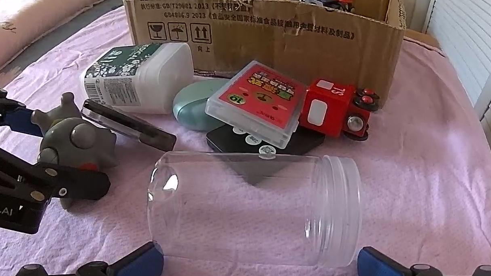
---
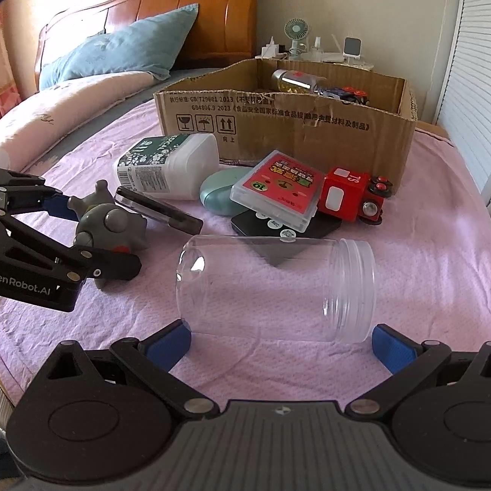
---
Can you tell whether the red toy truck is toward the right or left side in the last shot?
Right.
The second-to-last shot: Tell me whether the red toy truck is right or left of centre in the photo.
Right.
